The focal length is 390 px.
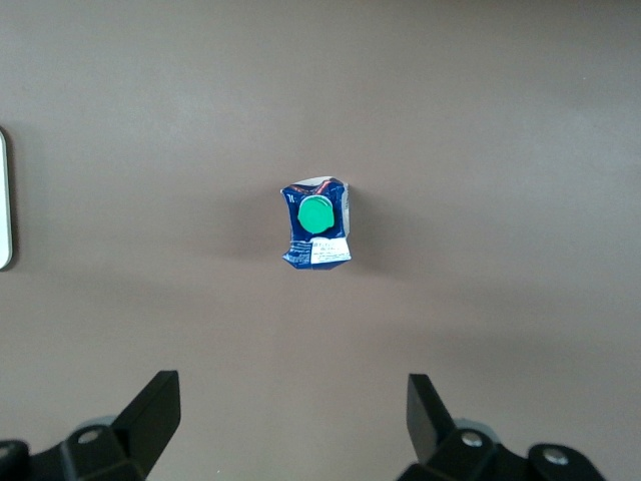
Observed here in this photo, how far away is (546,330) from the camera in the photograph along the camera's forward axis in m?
0.549

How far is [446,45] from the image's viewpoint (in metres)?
0.501

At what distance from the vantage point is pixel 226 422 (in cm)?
59.9

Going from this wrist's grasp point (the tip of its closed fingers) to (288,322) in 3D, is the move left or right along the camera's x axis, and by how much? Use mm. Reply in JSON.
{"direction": "left", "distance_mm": 39}

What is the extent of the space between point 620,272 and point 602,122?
205 mm

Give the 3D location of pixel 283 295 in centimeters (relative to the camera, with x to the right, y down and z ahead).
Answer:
(-5.7, 7.7, 56.3)

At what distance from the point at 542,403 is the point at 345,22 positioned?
0.605m

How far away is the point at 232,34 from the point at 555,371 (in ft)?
2.144

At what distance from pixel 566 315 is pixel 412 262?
0.232 meters

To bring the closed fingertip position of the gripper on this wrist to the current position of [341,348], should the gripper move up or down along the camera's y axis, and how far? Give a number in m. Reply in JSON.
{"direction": "down", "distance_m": 0.096}

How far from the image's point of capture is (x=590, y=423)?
0.566m

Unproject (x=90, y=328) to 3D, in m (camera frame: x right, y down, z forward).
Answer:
(-0.356, 0.132, 0.588)

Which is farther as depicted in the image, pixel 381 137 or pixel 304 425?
pixel 304 425

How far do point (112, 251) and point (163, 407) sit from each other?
1.651 ft

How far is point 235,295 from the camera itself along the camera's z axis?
22.33 inches

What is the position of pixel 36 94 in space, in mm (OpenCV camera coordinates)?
(-403, -207, 540)

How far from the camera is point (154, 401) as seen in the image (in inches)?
5.02

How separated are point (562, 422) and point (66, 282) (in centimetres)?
76.9

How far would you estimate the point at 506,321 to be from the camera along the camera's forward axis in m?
0.551

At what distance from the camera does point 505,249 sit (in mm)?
536

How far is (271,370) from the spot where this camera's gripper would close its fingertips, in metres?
0.443

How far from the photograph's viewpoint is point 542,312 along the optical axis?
54.6 centimetres

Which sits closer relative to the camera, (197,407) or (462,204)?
(462,204)

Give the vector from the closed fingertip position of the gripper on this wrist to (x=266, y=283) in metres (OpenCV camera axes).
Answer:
(-0.070, 0.000, 0.398)
